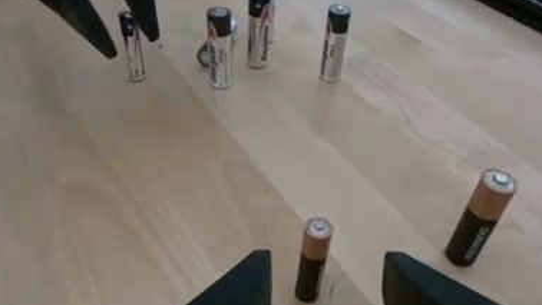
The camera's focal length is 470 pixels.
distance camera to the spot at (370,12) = 16 in
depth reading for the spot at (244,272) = 4 in
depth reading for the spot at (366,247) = 8 in
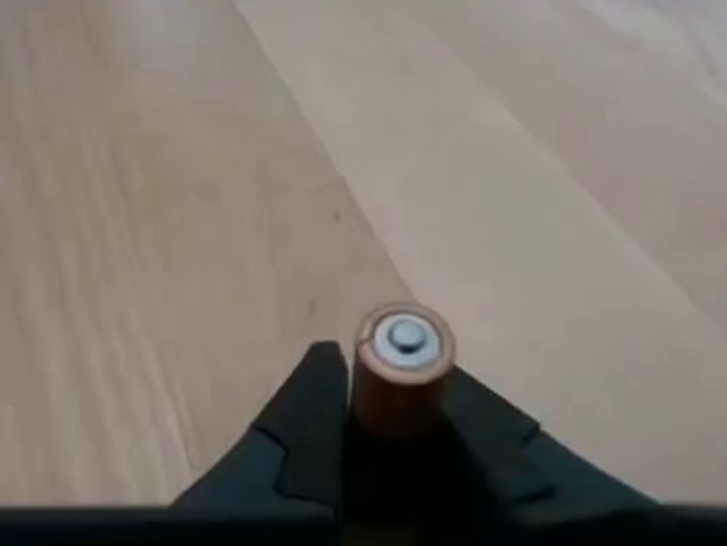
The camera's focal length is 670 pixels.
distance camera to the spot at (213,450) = 4 in
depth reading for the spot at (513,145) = 6 in
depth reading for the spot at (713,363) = 5 in
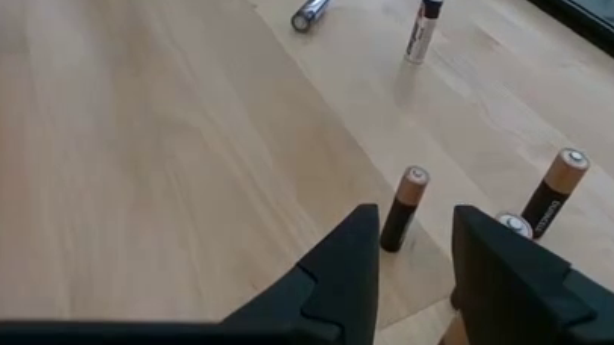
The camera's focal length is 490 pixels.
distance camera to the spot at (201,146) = 9 in
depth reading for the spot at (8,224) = 8 in
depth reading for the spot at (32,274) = 7 in
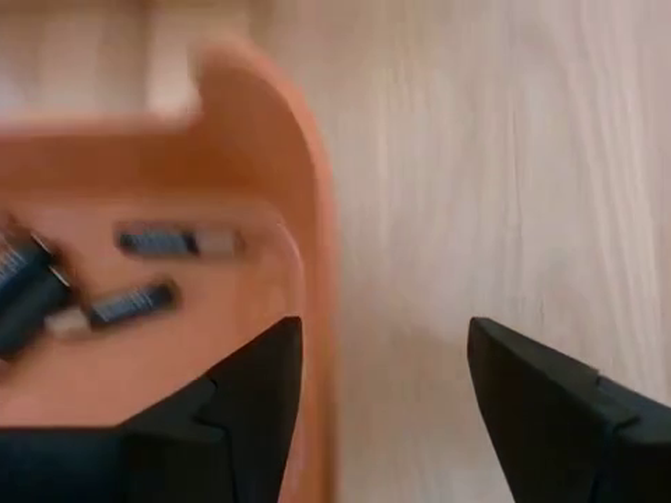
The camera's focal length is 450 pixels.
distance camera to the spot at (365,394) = 6 in
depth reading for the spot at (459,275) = 6 in
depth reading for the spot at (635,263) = 6 in
